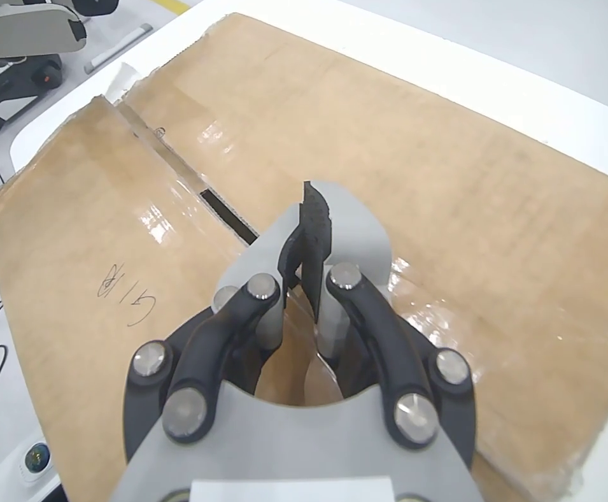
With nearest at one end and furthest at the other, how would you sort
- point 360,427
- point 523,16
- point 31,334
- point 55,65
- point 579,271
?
point 360,427
point 579,271
point 31,334
point 523,16
point 55,65

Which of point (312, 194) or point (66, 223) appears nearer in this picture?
point (312, 194)

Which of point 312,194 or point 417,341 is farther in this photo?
point 312,194

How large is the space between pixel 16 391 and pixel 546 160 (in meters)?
1.452

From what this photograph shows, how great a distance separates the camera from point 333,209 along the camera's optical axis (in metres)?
0.104

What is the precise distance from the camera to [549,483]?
0.091 m

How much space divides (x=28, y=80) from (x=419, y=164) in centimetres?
217.9

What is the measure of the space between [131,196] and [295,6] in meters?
0.505

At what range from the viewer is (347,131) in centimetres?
15.3

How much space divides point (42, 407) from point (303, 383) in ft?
0.373

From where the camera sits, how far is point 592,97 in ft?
3.117

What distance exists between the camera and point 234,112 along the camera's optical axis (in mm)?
177

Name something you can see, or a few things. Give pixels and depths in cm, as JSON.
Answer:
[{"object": "dark slit", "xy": [226, 216], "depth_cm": 15.1}, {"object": "cardboard box", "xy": [486, 211], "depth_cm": 12.2}, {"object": "white table", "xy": [547, 92], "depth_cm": 31.1}]

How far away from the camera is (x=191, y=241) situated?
0.483 ft

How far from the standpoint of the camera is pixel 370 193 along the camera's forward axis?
137 millimetres

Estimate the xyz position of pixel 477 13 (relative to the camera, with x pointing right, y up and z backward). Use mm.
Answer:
(789, 1070, -1202)

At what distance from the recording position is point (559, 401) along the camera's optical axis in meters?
0.097

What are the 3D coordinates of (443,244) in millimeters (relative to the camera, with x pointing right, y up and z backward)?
(55, 2, -121)
